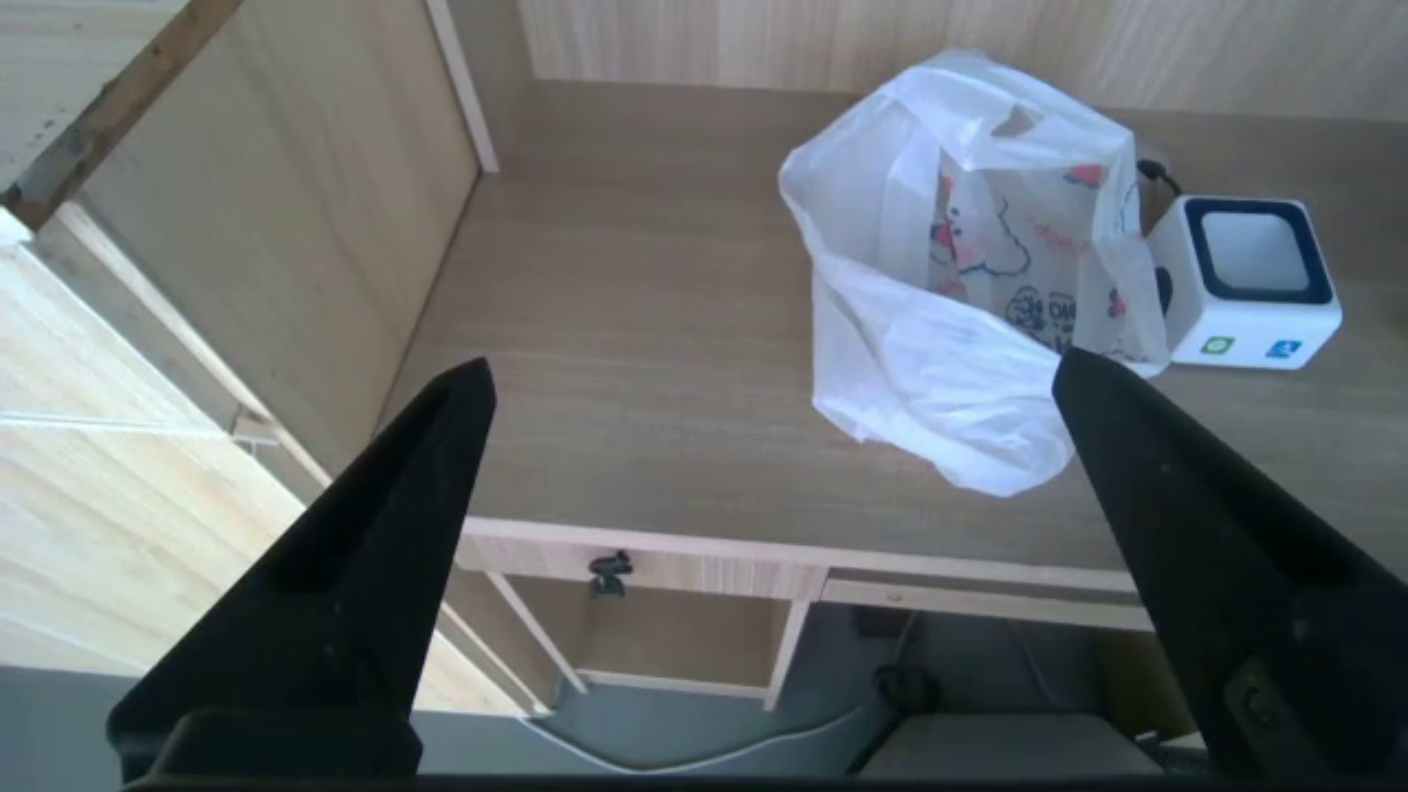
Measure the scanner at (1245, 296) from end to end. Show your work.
True span ≈ 11.9 cm
Opposite edges: (1242, 365), (1250, 198)
Span in pixels = √((1250 - 1242)² + (365 - 198)²) = 167 px
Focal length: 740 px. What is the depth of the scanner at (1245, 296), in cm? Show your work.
Distance = focal length × true span / span in pixels = 740 × 11.9 / 167 = 52.7 cm
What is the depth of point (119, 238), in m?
0.281
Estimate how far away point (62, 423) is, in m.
0.365
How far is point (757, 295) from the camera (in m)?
0.551
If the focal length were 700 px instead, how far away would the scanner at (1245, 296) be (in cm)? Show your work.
Distance = focal length × true span / span in pixels = 700 × 11.9 / 167 = 49.9 cm
